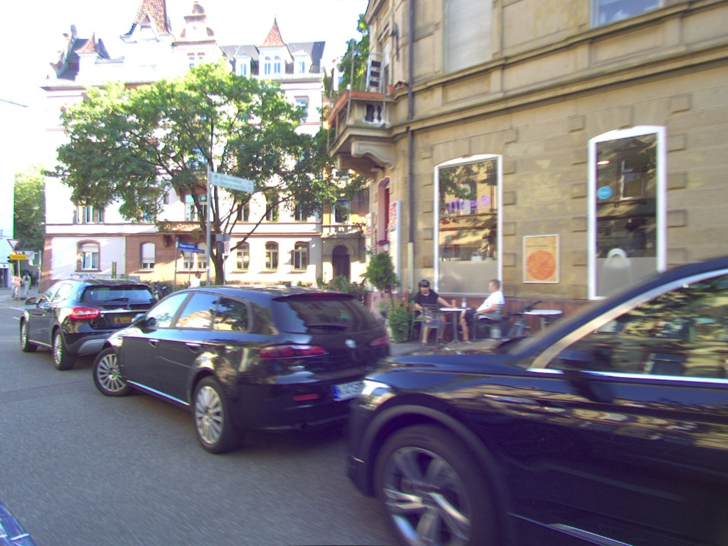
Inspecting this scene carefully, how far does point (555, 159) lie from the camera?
854 cm

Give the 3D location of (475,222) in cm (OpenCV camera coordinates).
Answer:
(363, -161, 1501)

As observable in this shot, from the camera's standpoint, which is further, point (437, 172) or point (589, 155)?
point (437, 172)

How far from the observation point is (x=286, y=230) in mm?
36250

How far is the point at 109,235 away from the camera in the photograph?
36.8 m

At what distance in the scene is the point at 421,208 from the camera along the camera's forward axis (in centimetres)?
1018

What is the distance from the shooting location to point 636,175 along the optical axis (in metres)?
10.9

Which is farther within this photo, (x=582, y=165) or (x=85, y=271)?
(x=85, y=271)

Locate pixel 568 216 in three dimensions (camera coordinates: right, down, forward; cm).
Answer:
(367, -99, 834)

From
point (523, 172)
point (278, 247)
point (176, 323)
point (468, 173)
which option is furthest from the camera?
point (278, 247)

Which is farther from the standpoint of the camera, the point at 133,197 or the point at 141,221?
the point at 141,221

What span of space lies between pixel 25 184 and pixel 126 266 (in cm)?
3677

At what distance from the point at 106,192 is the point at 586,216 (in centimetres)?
2159

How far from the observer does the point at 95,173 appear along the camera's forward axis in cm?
2104

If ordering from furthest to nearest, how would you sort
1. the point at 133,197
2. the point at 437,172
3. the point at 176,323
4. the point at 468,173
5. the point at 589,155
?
the point at 133,197 → the point at 468,173 → the point at 437,172 → the point at 589,155 → the point at 176,323

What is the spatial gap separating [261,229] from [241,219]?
1903 millimetres

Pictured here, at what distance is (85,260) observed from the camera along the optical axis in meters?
37.5

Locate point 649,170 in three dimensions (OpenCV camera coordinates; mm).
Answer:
(6549, -2289, 10771)

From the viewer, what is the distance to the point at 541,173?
8624mm

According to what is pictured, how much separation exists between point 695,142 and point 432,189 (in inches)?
180

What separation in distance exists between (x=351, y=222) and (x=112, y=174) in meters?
18.2

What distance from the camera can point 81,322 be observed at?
7.14m

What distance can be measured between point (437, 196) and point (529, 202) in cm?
199
